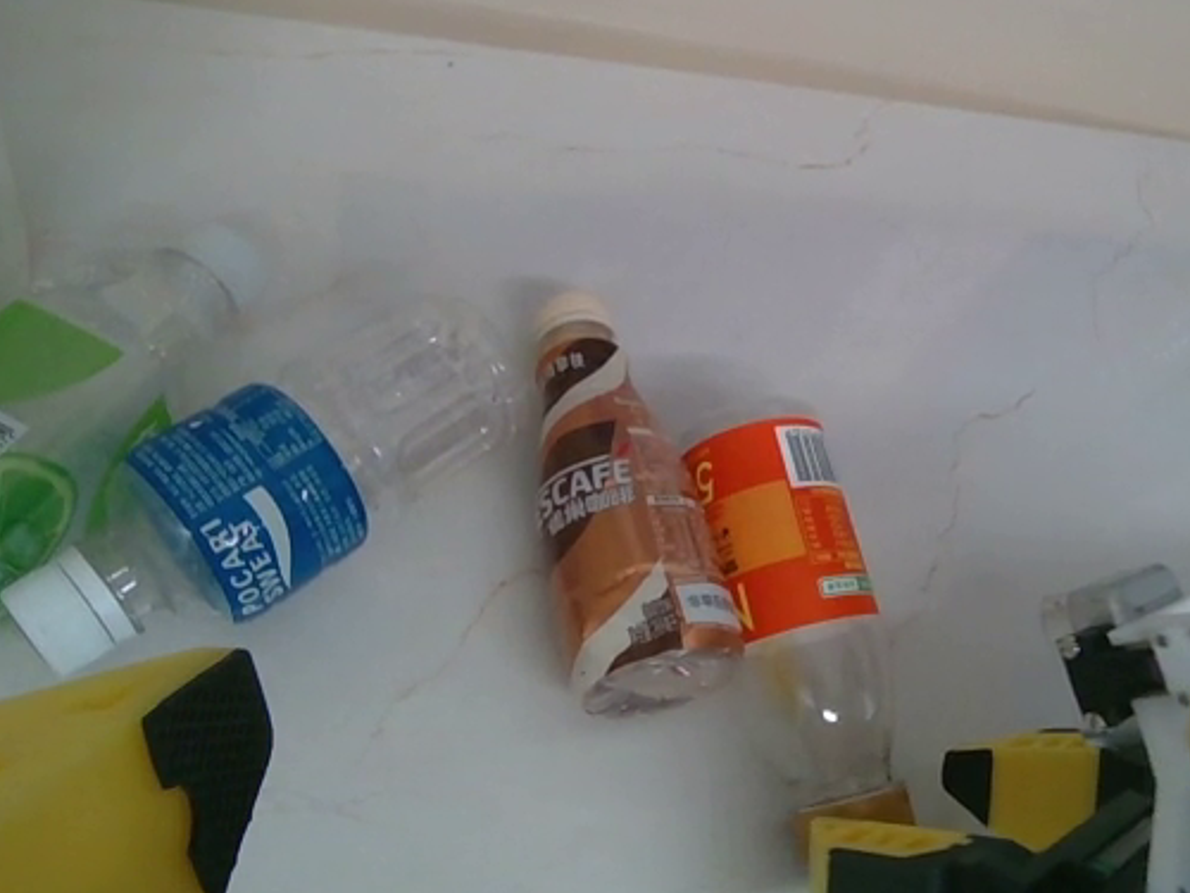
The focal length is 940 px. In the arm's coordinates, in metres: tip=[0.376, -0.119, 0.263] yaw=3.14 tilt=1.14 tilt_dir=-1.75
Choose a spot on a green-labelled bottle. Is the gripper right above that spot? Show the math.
Green-labelled bottle: pixel (8, 432)
Where the gripper would land: below the image
Gap right in the image ≈ -0.143 m
Gap up in the image ≈ 0.111 m
Image right, in the arm's axes = (cos(yaw), sin(yaw)) = (cos(3.14), sin(3.14)) = (-1.000, 0.002)
Image up, in the arm's axes = (-sin(yaw), cos(yaw)) = (-0.002, -1.000)
Move = gap right · image right + gap up · image up = -0.143 · (-1.000, 0.002) + 0.111 · (-0.002, -1.000) = (0.143, -0.111) m
Target = tip + move = (0.376, -0.119) + (0.143, -0.111) = (0.519, -0.230) m
Length of the move = √(0.143² + (-0.111)²) = 0.181 m
Lined up (within 0.02 m)? 0.181 ≥ 0.02, so no
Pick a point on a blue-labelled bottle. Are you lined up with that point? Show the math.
Blue-labelled bottle: pixel (253, 517)
Where the gripper would land: below the image
Gap right in the image ≈ -0.074 m
Gap up in the image ≈ 0.095 m
Image right, in the arm's axes = (cos(yaw), sin(yaw)) = (cos(3.14), sin(3.14)) = (-1.000, 0.002)
Image up, in the arm's axes = (-sin(yaw), cos(yaw)) = (-0.002, -1.000)
Move = gap right · image right + gap up · image up = -0.074 · (-1.000, 0.002) + 0.095 · (-0.002, -1.000) = (0.074, -0.095) m
Target = tip + move = (0.376, -0.119) + (0.074, -0.095) = (0.450, -0.214) m
Length of the move = √(0.074² + (-0.095)²) = 0.120 m
Lined up (within 0.02 m)? 0.120 ≥ 0.02, so no
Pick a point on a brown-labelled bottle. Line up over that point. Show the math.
Brown-labelled bottle: pixel (610, 517)
Where the gripper would land: below the image
Gap right in the image ≈ 0.032 m
Gap up in the image ≈ 0.116 m
Image right, in the arm's axes = (cos(yaw), sin(yaw)) = (cos(3.14), sin(3.14)) = (-1.000, 0.002)
Image up, in the arm's axes = (-sin(yaw), cos(yaw)) = (-0.002, -1.000)
Move = gap right · image right + gap up · image up = 0.032 · (-1.000, 0.002) + 0.116 · (-0.002, -1.000) = (-0.032, -0.116) m
Target = tip + move = (0.376, -0.119) + (-0.032, -0.116) = (0.344, -0.235) m
Length of the move = √((-0.032)² + (-0.116)²) = 0.120 m
Already lined up (within 0.02 m)? 0.120 ≥ 0.02, so no
